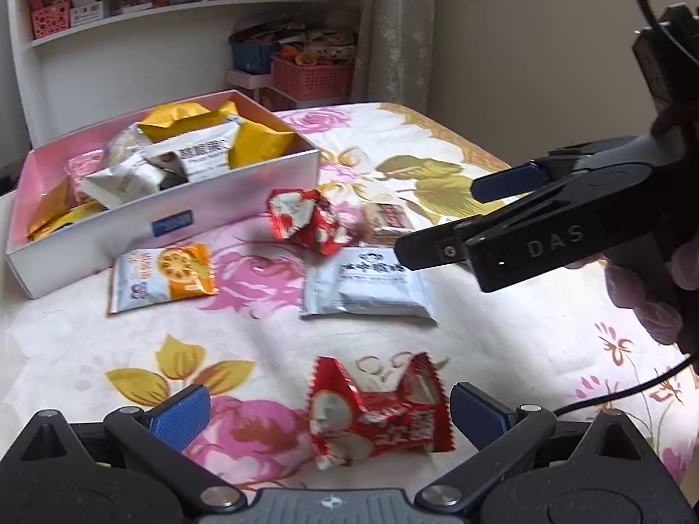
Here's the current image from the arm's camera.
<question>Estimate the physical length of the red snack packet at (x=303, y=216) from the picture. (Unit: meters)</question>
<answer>About 0.063m</answer>
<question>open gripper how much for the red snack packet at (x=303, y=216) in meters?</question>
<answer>About 0.039m</answer>
